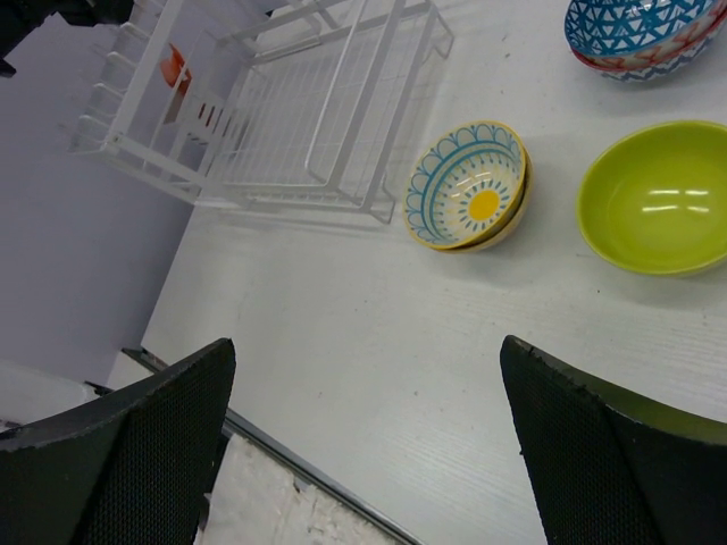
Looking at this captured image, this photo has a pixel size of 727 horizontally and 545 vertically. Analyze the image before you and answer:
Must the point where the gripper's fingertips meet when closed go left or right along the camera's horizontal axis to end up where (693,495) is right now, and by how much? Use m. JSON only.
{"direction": "right", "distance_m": 0.045}

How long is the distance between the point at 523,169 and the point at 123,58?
1.423 ft

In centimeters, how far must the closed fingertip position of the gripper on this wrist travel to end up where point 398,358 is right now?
31.1

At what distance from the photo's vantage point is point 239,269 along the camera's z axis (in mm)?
678

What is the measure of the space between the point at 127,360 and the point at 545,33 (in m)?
0.81

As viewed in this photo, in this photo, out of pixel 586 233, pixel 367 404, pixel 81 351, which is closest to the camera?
pixel 586 233

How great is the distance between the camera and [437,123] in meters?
0.52

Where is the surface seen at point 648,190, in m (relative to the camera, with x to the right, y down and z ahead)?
(0.207, -0.067, 0.332)

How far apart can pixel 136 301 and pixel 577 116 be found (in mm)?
778

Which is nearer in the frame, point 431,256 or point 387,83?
point 431,256

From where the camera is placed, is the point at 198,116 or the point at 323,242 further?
the point at 198,116

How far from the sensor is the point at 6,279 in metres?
0.68

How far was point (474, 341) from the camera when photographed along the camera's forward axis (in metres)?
0.41

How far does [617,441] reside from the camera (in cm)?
7.8

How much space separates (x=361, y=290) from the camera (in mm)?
510

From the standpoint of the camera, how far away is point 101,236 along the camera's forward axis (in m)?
0.77

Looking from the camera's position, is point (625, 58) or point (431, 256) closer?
point (625, 58)

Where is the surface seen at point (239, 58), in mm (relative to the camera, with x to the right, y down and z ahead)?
(-228, -379, 758)

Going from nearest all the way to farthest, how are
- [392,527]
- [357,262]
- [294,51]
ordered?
[392,527] < [357,262] < [294,51]

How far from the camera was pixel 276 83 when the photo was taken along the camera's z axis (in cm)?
77.5

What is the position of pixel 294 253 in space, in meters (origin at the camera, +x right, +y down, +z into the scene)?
(-0.105, -0.035, 0.605)

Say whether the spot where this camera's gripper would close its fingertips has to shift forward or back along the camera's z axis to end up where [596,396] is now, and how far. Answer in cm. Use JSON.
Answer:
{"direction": "back", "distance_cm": 6.0}

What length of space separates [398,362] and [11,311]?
0.64 m

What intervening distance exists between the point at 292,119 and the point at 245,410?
0.45 m

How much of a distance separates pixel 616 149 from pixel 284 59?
63.5 centimetres

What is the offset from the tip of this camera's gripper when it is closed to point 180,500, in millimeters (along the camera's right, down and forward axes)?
(-43, 33, -46)

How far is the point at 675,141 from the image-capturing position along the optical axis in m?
0.31
